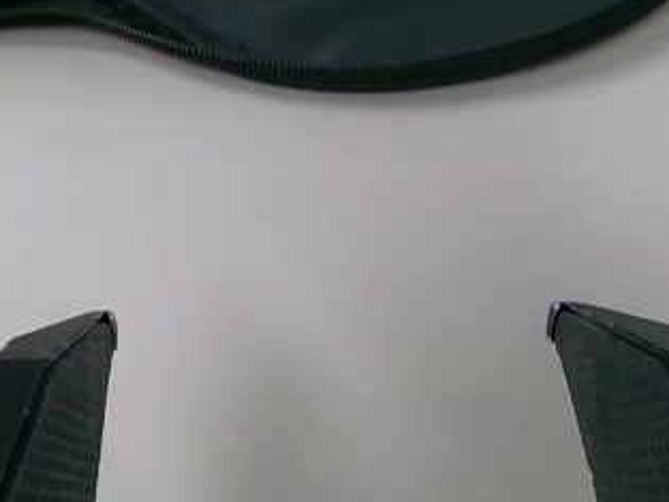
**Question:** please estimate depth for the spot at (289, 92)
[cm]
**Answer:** 22.0 centimeters

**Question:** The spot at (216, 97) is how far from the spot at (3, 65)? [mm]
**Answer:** 67 millimeters

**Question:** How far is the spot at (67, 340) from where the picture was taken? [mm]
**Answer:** 82 millimeters

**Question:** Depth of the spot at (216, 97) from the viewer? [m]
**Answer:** 0.221 meters

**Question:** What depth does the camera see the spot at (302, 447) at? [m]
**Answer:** 0.143 meters

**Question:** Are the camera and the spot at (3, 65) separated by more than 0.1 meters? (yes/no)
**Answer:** yes

